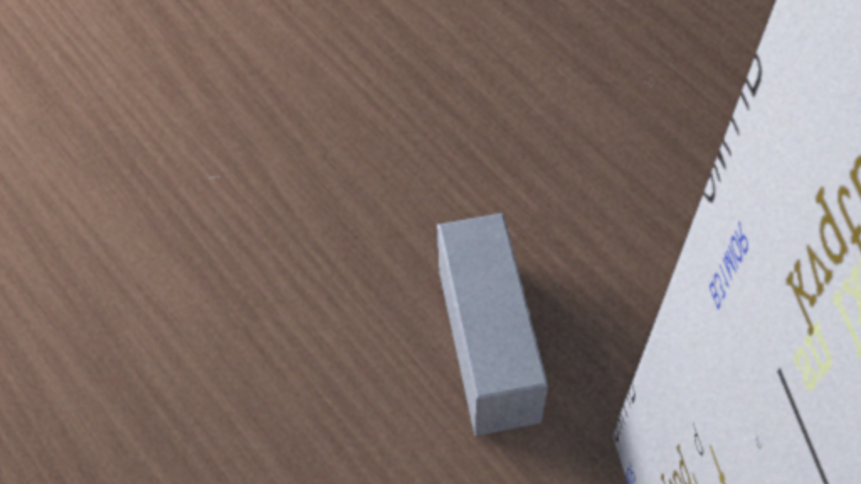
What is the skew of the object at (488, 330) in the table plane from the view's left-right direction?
roughly 79°
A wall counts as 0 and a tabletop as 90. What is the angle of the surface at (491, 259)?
roughly 90°
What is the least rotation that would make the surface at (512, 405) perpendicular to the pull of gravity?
roughly 90°
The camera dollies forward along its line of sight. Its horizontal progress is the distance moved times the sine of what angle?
roughly 28°
